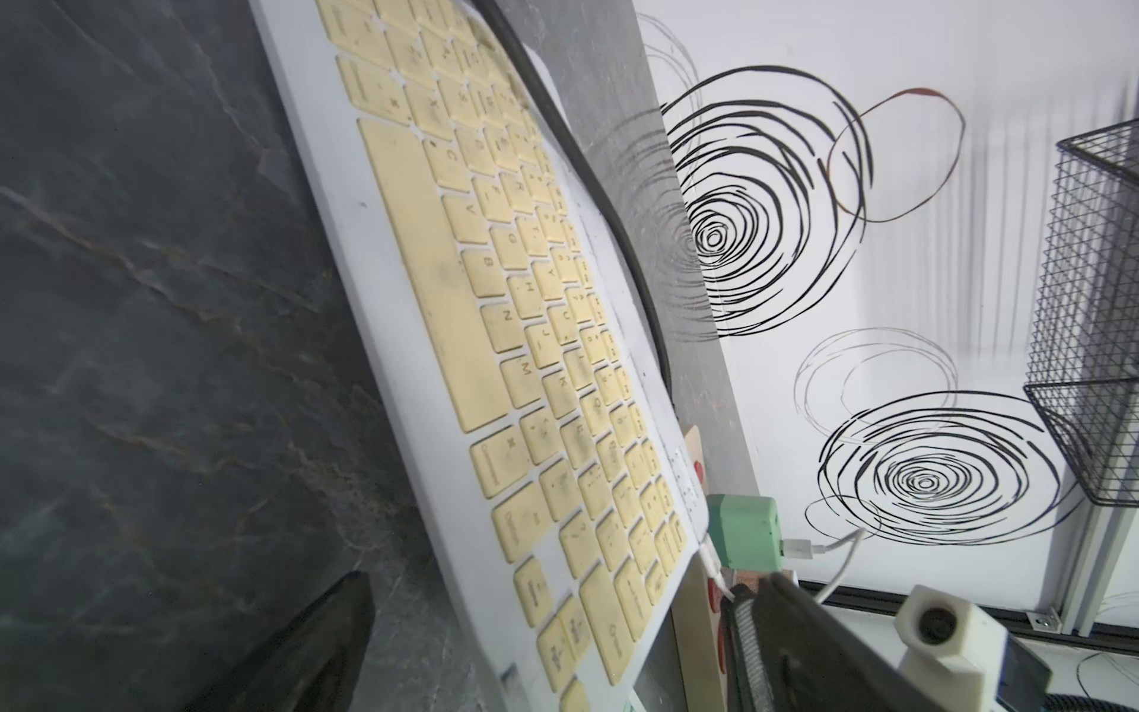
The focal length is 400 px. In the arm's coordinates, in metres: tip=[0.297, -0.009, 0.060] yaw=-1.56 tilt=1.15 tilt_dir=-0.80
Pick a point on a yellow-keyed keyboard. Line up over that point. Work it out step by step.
Yellow-keyed keyboard: at (579, 508)
Where the gripper would land: (517, 575)
Error right in the image ≈ 0.029 m
Error up in the image ≈ 0.013 m
Image right, in the arm's axes = (cos(yaw), sin(yaw)) = (cos(-1.56), sin(-1.56)) = (0.011, -1.000)
Image up, in the arm's axes = (-sin(yaw), cos(yaw)) = (1.000, 0.011)
Move = error right * image right + error up * image up = 0.029 * (0.011, -1.000) + 0.013 * (1.000, 0.011) = (0.013, -0.029) m
Goal = tip + move = (0.297, -0.009) + (0.013, -0.029) = (0.310, -0.038) m
Length of the move = sqrt(0.013^2 + (-0.029)^2) = 0.032 m
Lined up already (within 0.02 m)? 0.032 >= 0.02, so no
